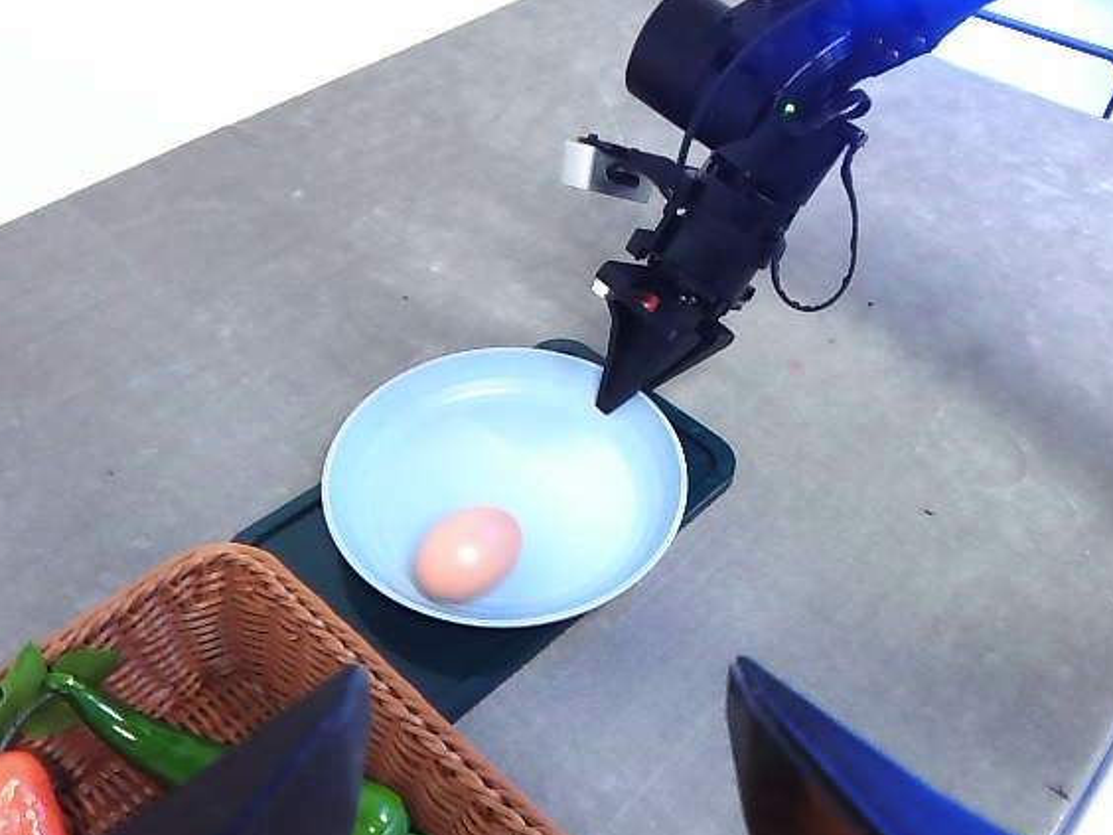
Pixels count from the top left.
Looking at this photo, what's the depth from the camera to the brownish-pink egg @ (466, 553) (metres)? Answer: 0.455
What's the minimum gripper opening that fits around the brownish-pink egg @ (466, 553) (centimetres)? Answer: 6.0
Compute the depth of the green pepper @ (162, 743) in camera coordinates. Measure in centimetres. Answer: 38.3
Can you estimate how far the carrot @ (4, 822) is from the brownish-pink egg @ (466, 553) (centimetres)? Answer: 21.8
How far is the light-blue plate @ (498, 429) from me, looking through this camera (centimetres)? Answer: 55.8
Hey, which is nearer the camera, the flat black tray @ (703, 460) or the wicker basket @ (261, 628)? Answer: wicker basket
